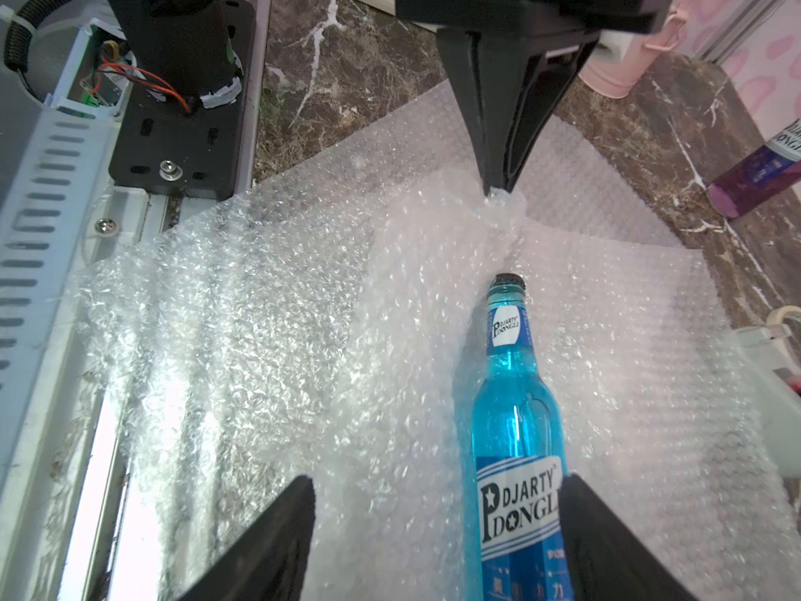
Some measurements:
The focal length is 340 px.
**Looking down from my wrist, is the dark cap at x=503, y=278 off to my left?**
nope

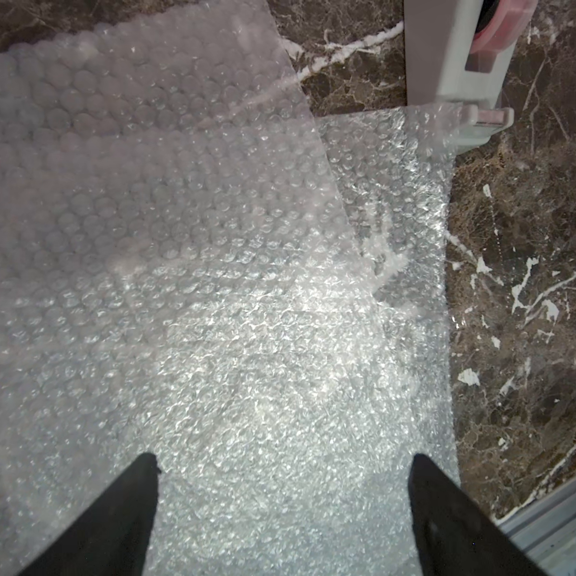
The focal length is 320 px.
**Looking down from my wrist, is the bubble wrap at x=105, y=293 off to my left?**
yep

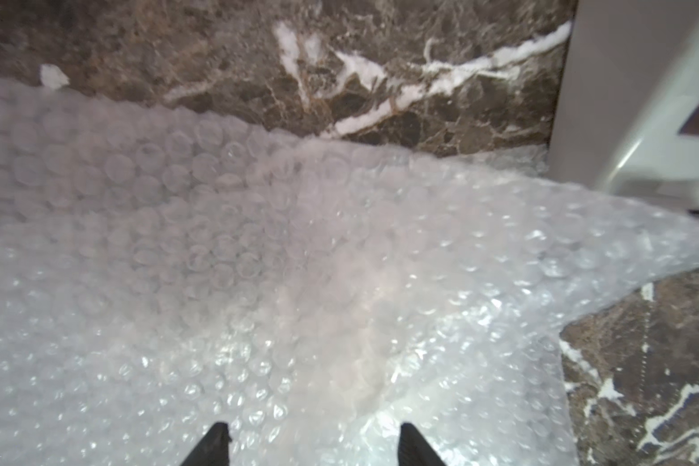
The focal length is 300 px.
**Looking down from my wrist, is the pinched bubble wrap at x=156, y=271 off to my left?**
yep

